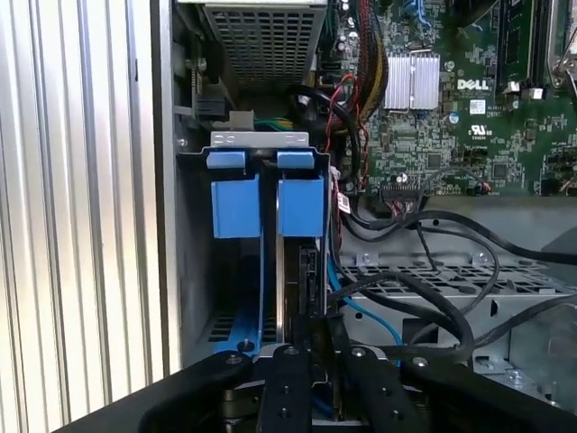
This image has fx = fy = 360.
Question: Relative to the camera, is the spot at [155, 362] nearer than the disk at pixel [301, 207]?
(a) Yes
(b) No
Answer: b

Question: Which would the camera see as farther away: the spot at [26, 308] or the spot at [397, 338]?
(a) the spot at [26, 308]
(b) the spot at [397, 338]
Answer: a

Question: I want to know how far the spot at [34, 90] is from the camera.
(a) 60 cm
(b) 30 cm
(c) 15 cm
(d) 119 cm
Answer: b

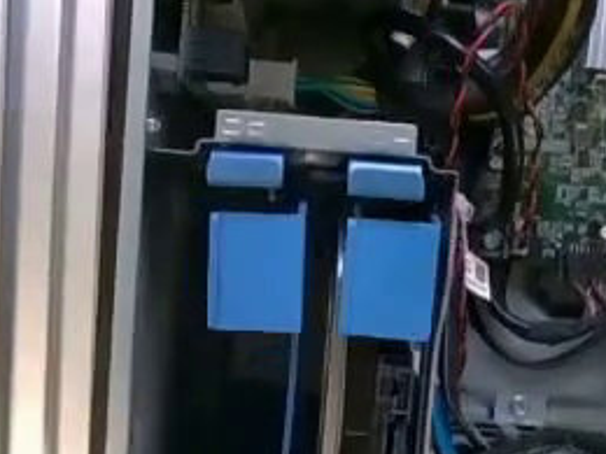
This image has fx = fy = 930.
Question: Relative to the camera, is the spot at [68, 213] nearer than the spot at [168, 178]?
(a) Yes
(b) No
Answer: b

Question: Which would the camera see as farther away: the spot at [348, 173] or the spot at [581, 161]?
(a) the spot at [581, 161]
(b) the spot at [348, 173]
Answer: a

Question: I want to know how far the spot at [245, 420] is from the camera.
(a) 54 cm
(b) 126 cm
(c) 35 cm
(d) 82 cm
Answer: c

